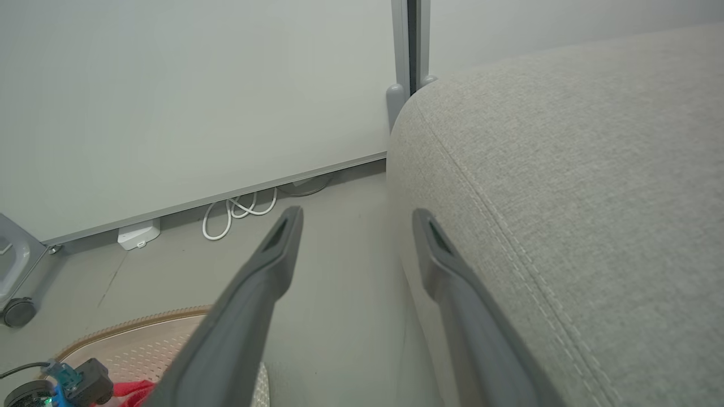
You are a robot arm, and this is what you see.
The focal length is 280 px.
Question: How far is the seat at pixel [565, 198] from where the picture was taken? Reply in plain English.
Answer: Looks like 15.9 cm.

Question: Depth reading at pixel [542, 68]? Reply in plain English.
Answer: Looks like 27.1 cm.

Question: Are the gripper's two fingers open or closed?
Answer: Open, with a gap between them

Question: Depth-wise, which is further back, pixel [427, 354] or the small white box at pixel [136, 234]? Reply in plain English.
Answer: The small white box at pixel [136, 234] is deeper.

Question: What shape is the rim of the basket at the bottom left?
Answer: Rounded

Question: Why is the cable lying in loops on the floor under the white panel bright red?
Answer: The looped cable on the floor is white, not red.

